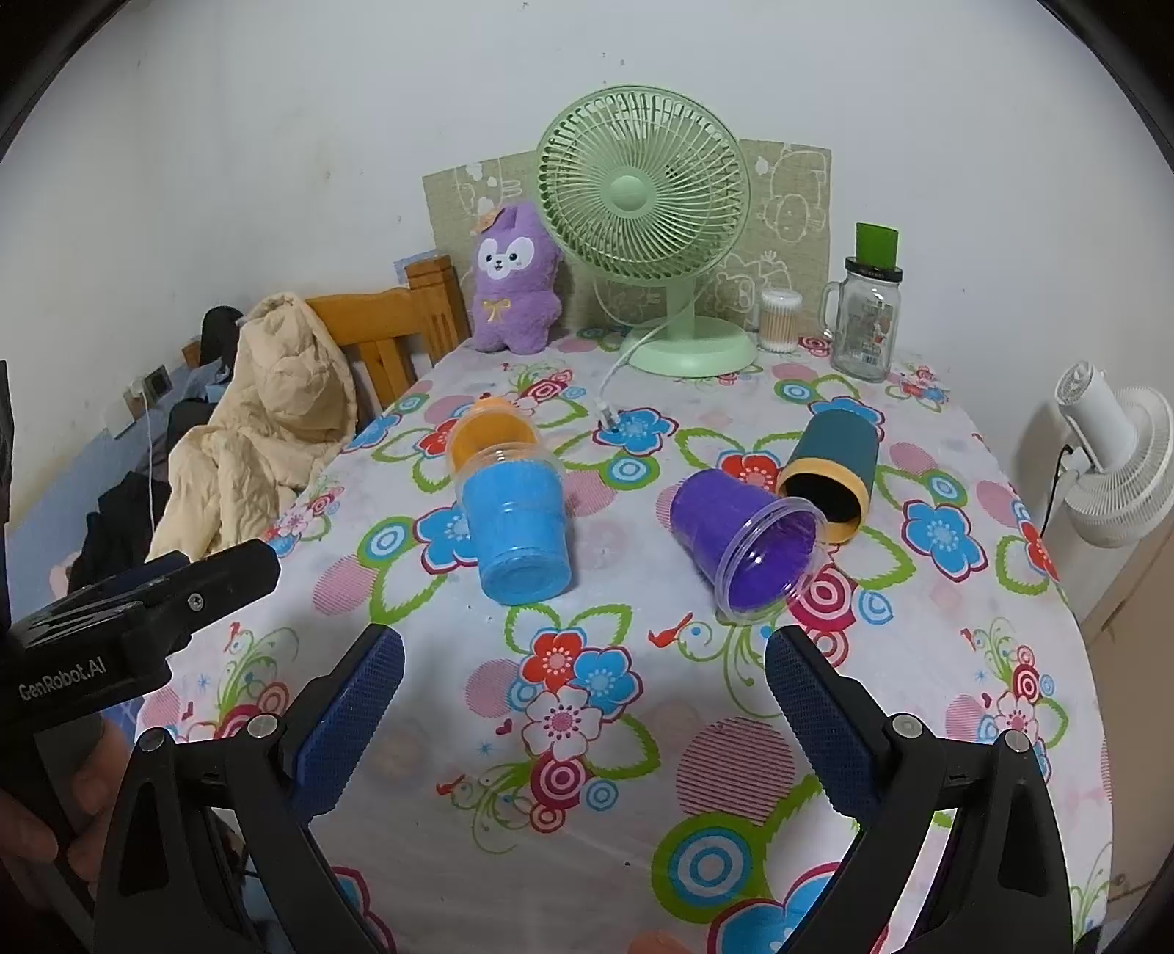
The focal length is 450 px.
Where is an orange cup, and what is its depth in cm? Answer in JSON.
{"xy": [491, 422], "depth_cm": 33.7}
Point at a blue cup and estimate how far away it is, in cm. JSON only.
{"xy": [511, 485], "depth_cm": 26.7}
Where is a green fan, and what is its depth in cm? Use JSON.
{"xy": [642, 177], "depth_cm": 32.3}
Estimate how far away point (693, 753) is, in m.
0.190
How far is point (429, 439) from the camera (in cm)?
44.8
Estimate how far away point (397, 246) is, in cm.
62.9
